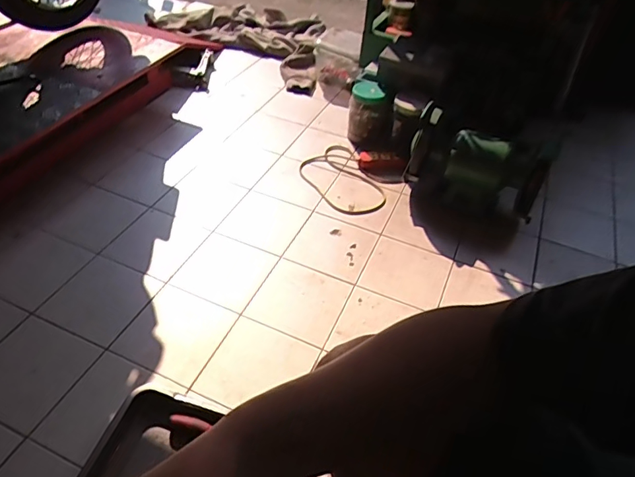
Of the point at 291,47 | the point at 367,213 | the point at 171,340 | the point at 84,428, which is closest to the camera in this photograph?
the point at 84,428

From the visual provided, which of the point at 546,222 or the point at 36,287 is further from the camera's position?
the point at 546,222

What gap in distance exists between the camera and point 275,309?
1045 mm

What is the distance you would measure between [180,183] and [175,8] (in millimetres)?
1389

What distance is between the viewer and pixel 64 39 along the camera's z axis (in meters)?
1.575

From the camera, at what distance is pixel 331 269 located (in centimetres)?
114.8

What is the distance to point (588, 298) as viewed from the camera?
1.028ft

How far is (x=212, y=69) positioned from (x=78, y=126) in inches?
27.16

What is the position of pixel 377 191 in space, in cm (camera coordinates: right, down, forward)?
(17.6, -13.9, 138.9)

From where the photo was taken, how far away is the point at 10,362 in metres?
0.949

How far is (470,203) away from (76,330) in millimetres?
1075

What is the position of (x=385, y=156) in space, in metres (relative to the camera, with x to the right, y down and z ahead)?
(0.208, -0.248, 1.432)

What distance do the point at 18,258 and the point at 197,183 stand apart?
18.57 inches

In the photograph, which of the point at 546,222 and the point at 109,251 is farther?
the point at 546,222

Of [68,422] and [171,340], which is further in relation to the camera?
[171,340]

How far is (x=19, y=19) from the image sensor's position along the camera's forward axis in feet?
4.706

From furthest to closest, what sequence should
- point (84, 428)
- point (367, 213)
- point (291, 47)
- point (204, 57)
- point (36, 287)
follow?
point (291, 47), point (204, 57), point (367, 213), point (36, 287), point (84, 428)

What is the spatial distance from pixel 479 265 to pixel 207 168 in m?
0.809

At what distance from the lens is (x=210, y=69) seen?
1832 mm

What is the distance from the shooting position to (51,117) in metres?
1.263

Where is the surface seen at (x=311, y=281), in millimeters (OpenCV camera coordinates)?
(-15, 102, 1123)

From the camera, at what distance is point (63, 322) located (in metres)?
1.022

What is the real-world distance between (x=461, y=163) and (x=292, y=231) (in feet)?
1.603
